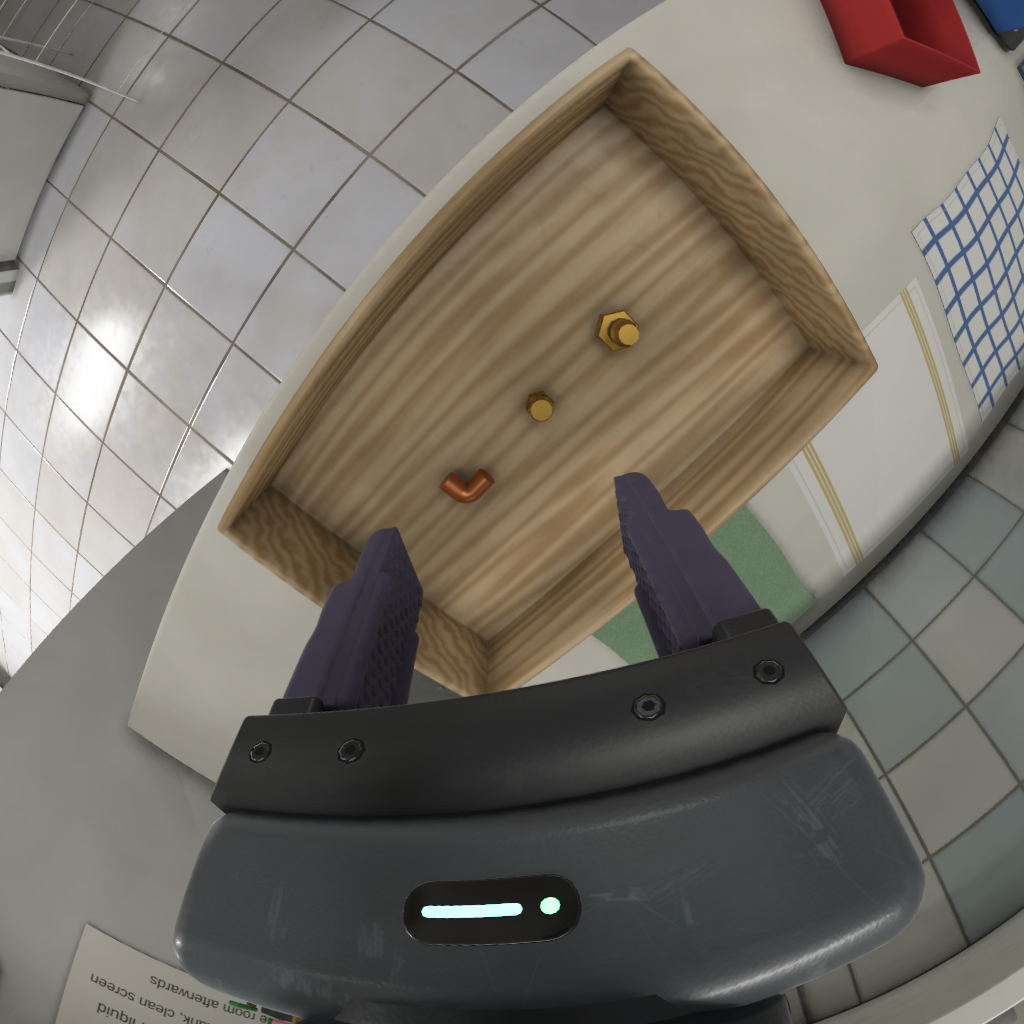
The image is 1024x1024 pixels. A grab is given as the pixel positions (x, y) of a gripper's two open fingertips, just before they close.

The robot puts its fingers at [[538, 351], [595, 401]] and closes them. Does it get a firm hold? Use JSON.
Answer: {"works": false, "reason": "misses"}

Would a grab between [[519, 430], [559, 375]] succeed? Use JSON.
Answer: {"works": true}

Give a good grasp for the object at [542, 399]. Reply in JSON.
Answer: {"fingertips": [[511, 411], [564, 394]]}

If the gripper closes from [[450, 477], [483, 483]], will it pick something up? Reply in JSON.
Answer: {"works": false, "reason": "too_narrow"}

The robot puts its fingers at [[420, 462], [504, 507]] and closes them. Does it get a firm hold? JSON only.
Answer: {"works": true}

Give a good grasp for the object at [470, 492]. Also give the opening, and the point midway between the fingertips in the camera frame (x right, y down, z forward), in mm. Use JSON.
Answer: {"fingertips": [[428, 474], [504, 486]], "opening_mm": 61, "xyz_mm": [-36, -25, 368]}

